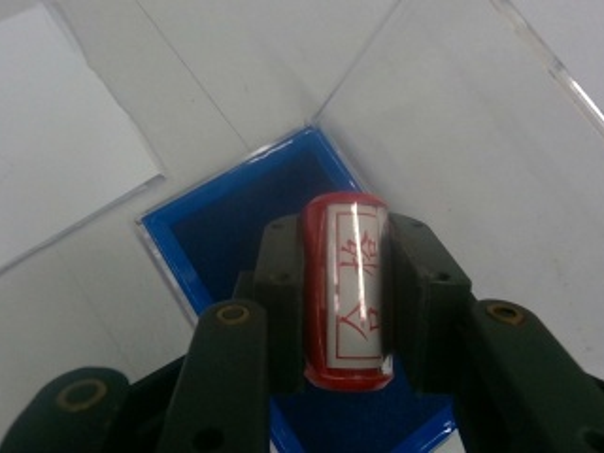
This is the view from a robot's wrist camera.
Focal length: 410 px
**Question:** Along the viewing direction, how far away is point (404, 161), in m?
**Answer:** ~0.195 metres.

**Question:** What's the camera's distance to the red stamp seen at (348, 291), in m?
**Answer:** ~0.088 metres.

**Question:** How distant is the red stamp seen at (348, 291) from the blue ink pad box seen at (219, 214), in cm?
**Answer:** ~8.9 centimetres.

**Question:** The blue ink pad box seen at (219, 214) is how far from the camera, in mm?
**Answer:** ~164 millimetres.

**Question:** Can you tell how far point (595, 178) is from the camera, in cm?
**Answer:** ~20.3 centimetres.

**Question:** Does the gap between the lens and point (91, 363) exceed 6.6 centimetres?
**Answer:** Yes.

